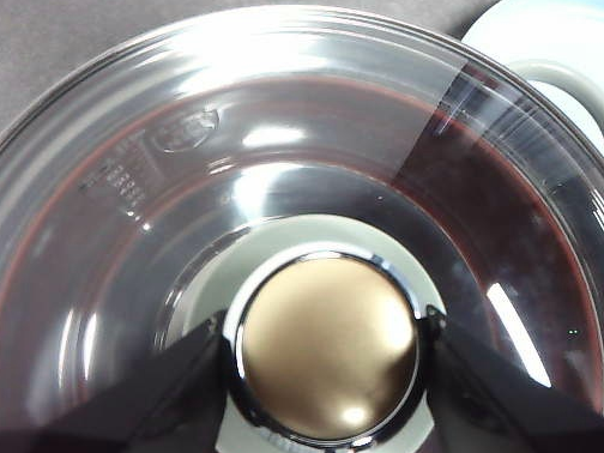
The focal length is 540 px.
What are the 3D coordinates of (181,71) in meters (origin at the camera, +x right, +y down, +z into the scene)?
(-0.042, -0.055, 0.193)

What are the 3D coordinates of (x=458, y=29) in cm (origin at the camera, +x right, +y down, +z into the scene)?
(10.3, -13.1, 35.5)

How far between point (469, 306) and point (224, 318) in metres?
0.125

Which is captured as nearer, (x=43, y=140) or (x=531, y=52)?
(x=43, y=140)

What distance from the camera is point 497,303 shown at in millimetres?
212

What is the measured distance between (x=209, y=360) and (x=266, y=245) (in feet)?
0.131

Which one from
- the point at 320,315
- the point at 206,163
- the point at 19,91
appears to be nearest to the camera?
the point at 320,315

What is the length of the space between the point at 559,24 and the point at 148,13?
0.264 metres

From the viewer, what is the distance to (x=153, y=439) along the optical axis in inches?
3.53

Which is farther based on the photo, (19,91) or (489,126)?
(19,91)

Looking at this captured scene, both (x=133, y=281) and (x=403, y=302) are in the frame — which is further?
(x=133, y=281)

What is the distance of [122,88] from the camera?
0.189 m

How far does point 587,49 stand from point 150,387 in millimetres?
360

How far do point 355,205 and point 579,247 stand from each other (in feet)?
0.275

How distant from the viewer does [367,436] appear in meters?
0.109

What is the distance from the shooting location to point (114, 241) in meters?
0.208

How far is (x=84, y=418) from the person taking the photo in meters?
0.085

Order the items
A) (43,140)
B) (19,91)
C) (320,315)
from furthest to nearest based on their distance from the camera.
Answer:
(19,91) > (43,140) > (320,315)

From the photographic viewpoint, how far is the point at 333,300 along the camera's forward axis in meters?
0.112

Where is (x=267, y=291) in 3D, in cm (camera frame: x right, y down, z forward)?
(-0.7, 1.3, 11.3)

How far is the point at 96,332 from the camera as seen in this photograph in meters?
0.206

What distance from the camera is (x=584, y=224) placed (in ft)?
0.623
